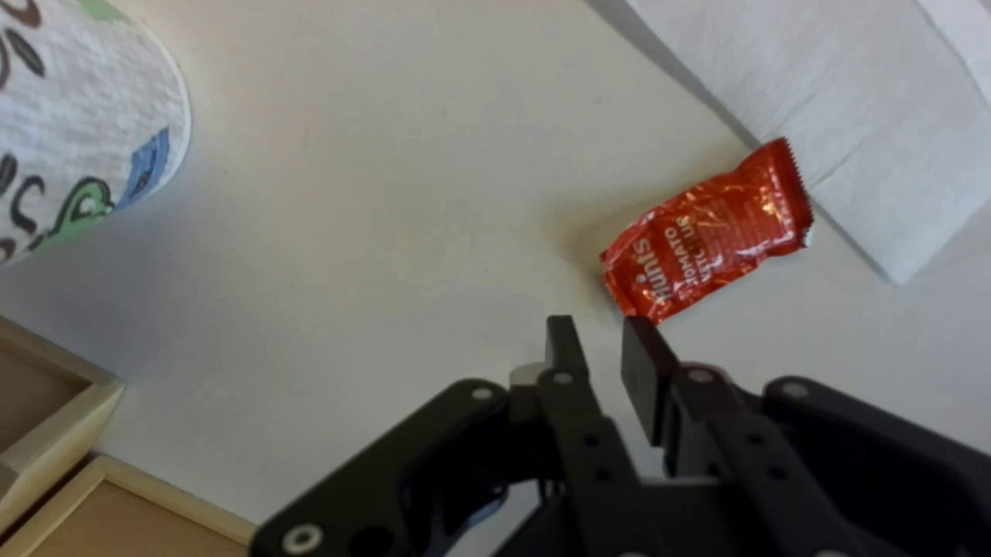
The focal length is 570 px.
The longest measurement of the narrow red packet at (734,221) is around 6.9 cm.
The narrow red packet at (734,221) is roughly 3.4 cm across.
